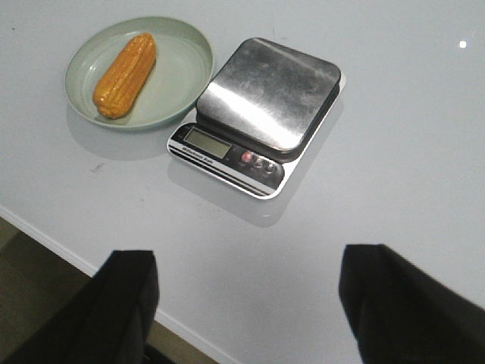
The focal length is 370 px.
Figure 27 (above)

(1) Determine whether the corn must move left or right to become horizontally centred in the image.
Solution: right
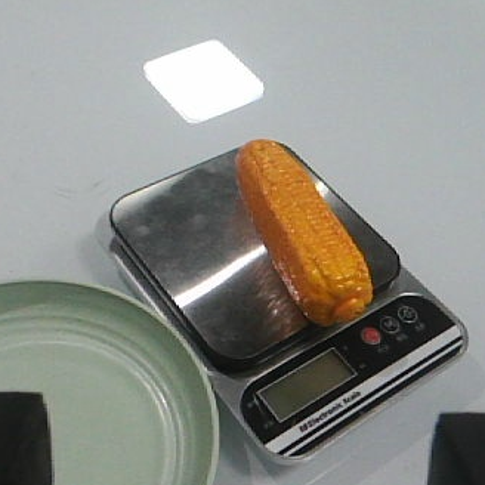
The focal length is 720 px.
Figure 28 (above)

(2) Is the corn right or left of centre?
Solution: right
